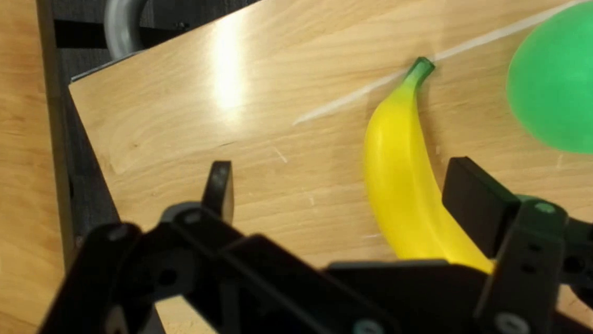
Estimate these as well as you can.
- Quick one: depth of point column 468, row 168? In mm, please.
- Roughly 144 millimeters.
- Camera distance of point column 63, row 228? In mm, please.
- Roughly 519 millimeters.
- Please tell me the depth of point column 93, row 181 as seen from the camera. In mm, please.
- Roughly 1309 millimeters.
